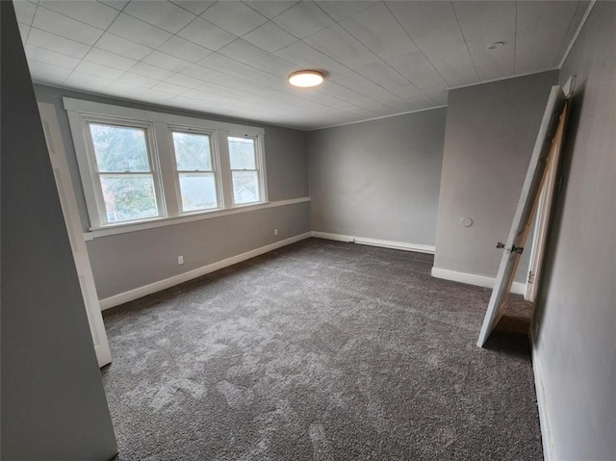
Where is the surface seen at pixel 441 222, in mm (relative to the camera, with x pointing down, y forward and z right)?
(-101, 3338, 1755)

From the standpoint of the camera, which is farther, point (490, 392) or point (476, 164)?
point (476, 164)

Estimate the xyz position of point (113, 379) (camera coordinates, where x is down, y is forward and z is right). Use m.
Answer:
(1.11, 1.88, -1.45)

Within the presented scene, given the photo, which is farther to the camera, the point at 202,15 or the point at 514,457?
the point at 202,15

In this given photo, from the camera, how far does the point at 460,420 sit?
1466 mm

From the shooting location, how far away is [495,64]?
92.4 inches

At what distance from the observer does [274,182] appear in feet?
16.4

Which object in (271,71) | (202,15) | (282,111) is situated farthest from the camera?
(282,111)

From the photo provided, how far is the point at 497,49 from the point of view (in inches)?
80.3

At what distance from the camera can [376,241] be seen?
5.09m

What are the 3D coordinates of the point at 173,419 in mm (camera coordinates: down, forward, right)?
(1152, 1549, -820)

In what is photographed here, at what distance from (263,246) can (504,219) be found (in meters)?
3.73

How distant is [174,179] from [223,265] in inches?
60.1

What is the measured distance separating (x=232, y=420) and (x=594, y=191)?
2224 millimetres

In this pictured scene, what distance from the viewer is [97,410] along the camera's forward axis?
1280 mm

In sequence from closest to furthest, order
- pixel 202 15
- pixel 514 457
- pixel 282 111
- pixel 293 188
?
pixel 514 457
pixel 202 15
pixel 282 111
pixel 293 188

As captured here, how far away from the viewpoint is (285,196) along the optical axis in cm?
528

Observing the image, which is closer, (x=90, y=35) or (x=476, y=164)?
(x=90, y=35)

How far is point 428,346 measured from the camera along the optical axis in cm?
210

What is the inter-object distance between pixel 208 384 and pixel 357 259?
305 centimetres

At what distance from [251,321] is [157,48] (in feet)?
7.96

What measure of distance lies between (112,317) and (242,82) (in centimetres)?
285

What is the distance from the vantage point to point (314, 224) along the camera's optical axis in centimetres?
599
